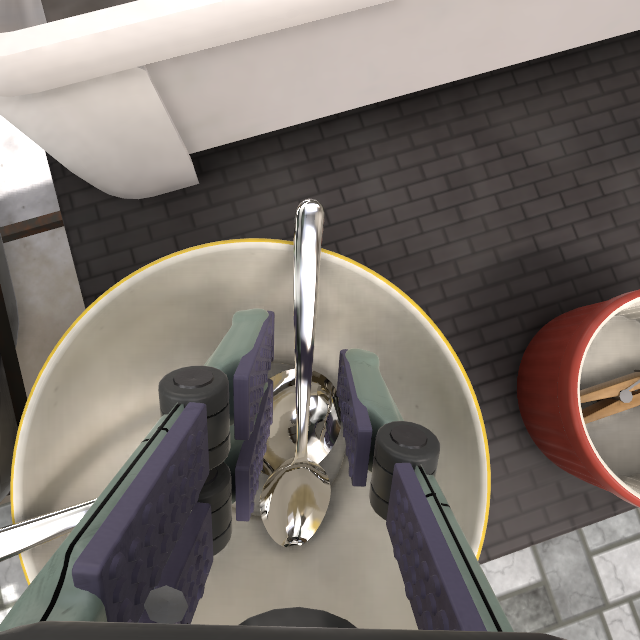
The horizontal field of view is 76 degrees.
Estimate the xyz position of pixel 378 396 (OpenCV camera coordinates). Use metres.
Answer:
(0.016, 0.021, 0.114)

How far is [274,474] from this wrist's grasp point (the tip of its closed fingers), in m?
0.05

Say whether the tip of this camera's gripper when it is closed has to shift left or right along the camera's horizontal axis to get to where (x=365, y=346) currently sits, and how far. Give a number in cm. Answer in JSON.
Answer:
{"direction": "right", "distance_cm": 2.4}

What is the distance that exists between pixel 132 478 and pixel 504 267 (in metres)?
0.20

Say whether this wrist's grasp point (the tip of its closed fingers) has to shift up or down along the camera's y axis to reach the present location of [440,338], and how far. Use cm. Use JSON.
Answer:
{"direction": "up", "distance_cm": 1.8}

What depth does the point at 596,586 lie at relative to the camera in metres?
0.88

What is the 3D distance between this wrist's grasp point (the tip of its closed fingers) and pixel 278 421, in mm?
57

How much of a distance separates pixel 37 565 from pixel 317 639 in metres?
0.15

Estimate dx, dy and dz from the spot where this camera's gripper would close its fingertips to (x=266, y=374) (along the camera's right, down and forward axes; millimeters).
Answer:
(-12, -7, -5)

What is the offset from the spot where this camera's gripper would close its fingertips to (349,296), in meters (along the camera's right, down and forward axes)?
(0.016, -0.033, 0.025)

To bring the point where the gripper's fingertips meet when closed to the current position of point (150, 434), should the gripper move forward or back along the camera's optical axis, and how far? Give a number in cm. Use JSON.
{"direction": "back", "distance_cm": 5.2}

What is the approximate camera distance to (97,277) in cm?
20.2

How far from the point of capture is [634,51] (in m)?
0.23

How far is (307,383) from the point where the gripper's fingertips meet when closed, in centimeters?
1.3

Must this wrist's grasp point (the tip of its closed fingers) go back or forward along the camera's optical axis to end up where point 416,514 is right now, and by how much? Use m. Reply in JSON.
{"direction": "back", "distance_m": 0.055}

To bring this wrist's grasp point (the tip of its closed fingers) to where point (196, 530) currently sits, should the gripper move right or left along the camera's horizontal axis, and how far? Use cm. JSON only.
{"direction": "left", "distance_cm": 2.1}

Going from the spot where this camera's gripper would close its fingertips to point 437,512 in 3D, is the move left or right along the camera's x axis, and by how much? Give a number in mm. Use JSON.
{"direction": "right", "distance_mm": 27}

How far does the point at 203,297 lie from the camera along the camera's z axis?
16.1 cm

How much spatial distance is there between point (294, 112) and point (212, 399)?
14.6 centimetres

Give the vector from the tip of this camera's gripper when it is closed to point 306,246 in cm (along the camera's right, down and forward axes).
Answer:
(0.0, -4.8, 0.3)
